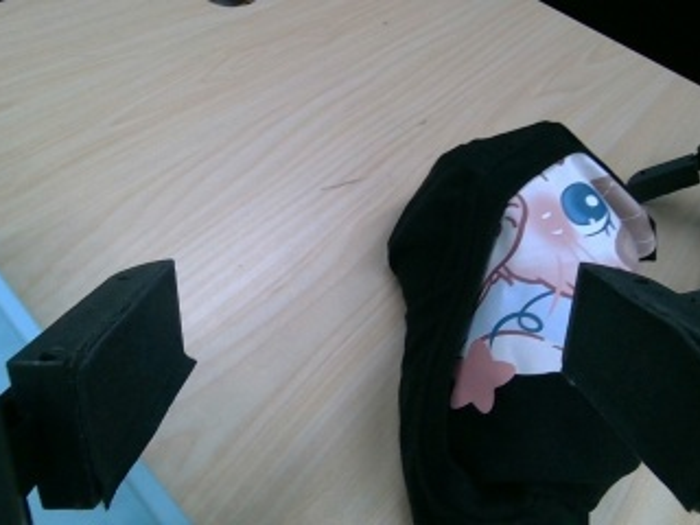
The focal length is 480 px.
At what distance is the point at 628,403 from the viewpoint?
0.265 feet

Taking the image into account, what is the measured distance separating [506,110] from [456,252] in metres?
0.22

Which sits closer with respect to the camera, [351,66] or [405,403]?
[405,403]

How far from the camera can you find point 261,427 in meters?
0.21

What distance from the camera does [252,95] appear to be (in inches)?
13.42

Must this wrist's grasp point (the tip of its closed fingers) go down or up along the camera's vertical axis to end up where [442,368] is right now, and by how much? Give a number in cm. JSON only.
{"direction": "down", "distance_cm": 3.4}

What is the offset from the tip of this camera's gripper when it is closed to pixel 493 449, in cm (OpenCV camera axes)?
(4.6, 5.9, 5.7)

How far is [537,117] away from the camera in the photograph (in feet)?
1.25

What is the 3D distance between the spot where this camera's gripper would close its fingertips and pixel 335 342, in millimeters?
133

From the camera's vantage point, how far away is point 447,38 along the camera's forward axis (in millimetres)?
423

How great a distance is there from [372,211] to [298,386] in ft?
0.40

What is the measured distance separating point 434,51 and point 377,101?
93 mm

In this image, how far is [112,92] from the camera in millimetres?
320

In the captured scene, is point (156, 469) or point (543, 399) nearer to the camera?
point (543, 399)

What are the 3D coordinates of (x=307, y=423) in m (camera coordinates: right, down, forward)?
(-0.020, 0.074, 0.217)

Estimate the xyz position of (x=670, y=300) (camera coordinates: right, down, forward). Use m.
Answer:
(0.053, 0.006, 0.080)

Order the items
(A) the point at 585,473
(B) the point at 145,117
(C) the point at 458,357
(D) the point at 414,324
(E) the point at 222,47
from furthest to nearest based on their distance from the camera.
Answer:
(E) the point at 222,47 > (B) the point at 145,117 > (D) the point at 414,324 > (C) the point at 458,357 > (A) the point at 585,473

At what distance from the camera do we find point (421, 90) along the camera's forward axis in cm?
37.4

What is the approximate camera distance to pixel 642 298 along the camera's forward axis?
0.08 meters

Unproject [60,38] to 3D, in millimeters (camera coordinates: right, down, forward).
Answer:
(-217, -168, 345)

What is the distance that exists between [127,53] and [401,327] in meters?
0.29

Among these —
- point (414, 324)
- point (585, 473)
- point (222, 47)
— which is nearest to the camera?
point (585, 473)

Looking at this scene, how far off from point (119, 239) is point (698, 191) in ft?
1.31

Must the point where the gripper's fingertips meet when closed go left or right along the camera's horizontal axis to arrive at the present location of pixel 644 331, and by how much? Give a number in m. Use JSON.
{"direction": "right", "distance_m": 0.042}

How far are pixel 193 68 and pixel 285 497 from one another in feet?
0.98

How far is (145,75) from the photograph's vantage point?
0.34 metres

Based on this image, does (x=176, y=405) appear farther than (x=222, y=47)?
No
